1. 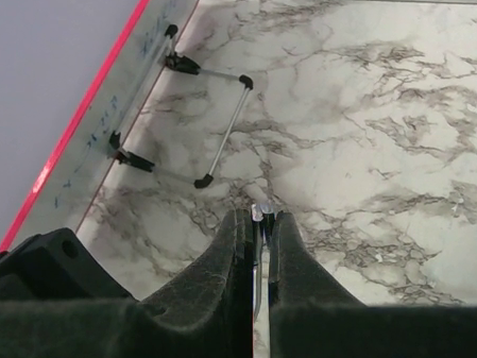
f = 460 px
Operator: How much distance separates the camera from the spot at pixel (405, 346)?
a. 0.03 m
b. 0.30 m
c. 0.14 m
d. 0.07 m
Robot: a.
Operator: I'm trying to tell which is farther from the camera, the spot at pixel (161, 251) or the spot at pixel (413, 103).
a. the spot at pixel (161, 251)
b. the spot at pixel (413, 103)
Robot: a.
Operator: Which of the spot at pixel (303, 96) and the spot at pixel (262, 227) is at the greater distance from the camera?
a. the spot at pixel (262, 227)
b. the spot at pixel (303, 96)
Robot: b.
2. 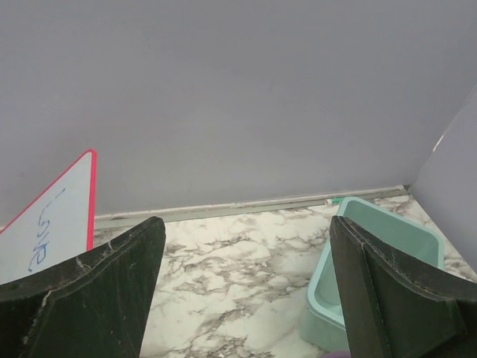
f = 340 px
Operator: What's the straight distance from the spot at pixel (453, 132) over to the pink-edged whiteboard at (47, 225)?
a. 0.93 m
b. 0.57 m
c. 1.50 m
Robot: a.
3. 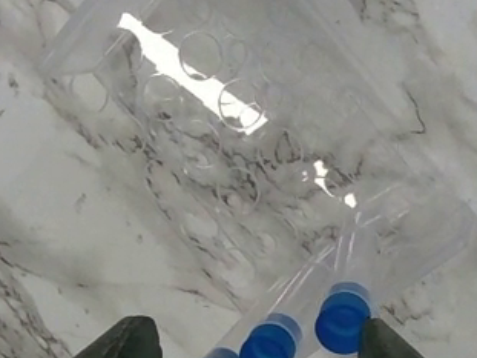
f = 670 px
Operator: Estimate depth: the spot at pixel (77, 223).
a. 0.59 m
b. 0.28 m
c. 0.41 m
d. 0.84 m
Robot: b.
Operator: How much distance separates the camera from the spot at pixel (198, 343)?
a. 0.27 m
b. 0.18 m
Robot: a.
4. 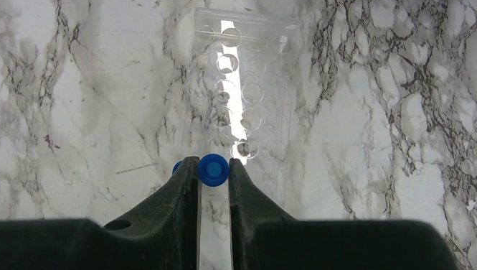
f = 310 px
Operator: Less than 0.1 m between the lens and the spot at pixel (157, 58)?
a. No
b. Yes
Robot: a.
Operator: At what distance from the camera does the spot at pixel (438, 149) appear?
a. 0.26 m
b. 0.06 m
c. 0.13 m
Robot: a.
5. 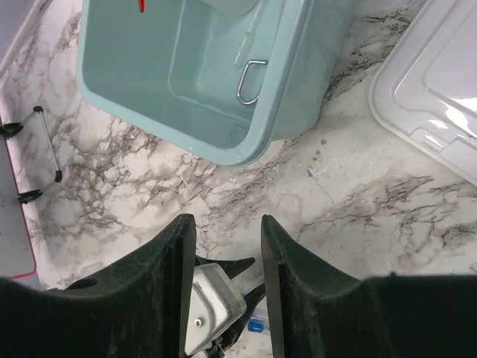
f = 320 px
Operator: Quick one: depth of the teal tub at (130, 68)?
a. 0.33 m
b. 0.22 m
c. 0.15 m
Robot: a.
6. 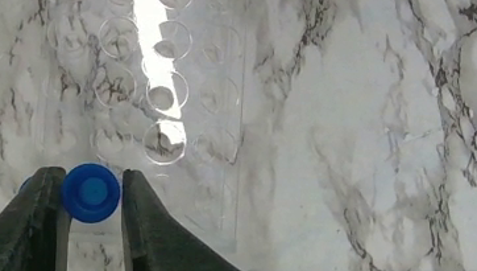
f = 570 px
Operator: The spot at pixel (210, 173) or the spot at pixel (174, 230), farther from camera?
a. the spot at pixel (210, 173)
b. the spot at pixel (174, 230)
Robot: a.
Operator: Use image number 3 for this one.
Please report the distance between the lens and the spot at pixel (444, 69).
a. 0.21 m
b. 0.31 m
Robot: a.
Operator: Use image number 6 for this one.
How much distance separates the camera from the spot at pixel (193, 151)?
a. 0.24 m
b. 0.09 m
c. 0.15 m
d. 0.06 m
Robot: a.
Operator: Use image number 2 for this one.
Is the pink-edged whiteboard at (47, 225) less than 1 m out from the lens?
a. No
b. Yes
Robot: b.
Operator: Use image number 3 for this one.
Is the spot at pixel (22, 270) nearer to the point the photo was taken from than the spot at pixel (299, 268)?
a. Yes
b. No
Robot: b.
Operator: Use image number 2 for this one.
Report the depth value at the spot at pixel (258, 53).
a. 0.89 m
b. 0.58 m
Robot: b.
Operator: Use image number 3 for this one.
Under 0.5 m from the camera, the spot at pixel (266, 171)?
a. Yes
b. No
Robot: a.
